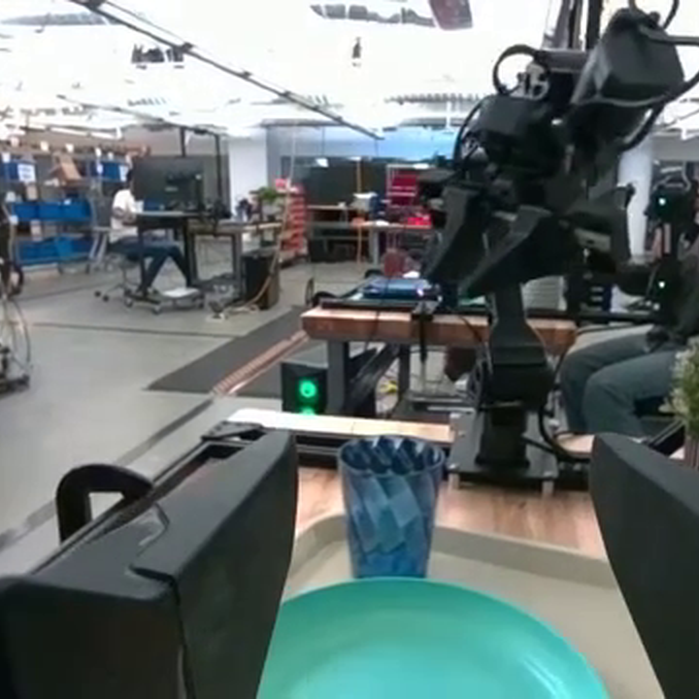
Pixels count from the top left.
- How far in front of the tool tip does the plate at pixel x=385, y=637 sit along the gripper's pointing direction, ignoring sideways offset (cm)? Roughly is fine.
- 25 cm
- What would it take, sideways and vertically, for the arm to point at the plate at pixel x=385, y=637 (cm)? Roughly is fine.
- left by 2 cm, down by 28 cm
